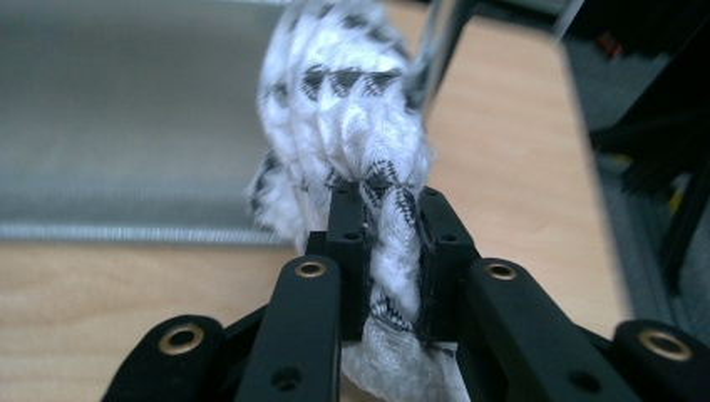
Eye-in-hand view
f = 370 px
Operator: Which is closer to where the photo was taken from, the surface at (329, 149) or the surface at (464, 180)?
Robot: surface at (329, 149)
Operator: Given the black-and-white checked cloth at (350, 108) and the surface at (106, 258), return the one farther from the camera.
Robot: surface at (106, 258)
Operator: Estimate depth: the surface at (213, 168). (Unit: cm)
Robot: 21
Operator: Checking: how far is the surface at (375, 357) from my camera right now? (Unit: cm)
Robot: 8
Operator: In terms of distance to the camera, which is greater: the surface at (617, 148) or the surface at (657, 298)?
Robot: surface at (617, 148)
